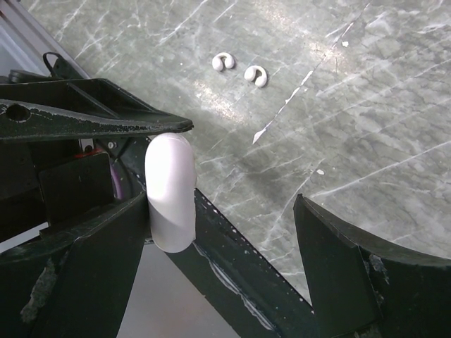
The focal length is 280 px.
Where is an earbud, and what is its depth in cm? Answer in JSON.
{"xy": [251, 72], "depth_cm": 33.0}
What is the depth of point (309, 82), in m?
0.317
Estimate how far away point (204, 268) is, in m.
0.403
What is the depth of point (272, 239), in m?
0.359
